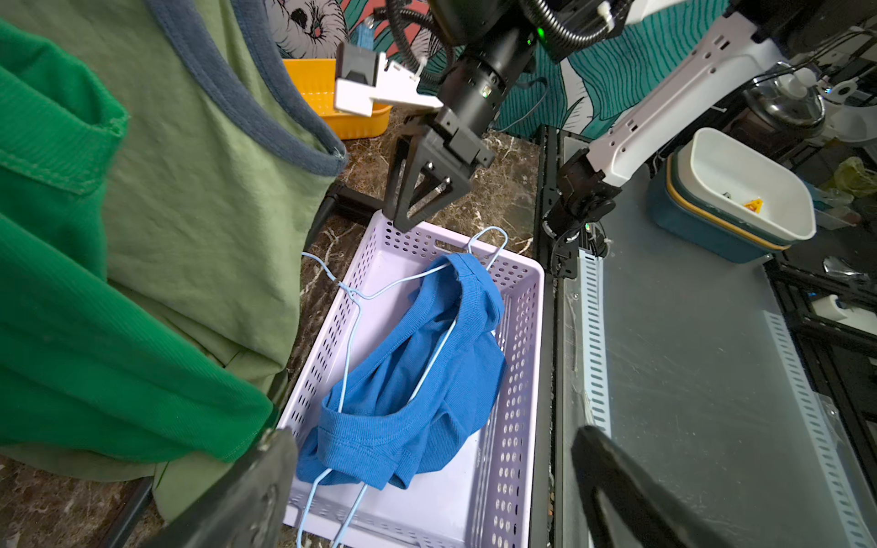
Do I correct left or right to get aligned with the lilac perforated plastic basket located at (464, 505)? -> right
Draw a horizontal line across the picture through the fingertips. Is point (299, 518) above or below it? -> below
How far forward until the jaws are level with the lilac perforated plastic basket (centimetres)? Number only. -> 13.9
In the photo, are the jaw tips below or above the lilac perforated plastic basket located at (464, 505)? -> above
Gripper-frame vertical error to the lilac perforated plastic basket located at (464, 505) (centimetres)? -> 30.6 down
